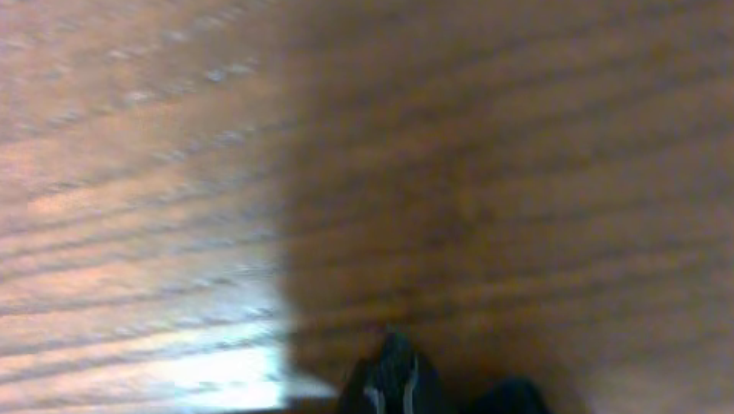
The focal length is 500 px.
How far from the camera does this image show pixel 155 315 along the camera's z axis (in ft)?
0.32

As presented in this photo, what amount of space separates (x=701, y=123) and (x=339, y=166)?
6.3 centimetres

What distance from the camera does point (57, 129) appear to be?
9.4 cm

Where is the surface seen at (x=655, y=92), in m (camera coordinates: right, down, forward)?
(0.049, -0.019, 0.082)

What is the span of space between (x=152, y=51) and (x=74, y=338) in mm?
58

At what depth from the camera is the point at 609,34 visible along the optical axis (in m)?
0.08

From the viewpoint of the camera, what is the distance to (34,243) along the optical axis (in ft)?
0.32

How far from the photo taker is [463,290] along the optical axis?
0.297 feet

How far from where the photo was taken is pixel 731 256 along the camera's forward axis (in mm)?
85

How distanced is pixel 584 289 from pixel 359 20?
62 mm

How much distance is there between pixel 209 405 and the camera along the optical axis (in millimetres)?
100

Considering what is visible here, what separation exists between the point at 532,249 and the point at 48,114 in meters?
0.09

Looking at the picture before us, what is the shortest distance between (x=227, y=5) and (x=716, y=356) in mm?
108

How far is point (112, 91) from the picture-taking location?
3.62 inches

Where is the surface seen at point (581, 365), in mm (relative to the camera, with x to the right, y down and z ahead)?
(40, 30, 91)

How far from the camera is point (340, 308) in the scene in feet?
0.31

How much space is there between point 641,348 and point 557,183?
35 mm

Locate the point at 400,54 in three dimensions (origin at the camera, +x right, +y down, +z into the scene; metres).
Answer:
(0.006, -0.026, 0.085)
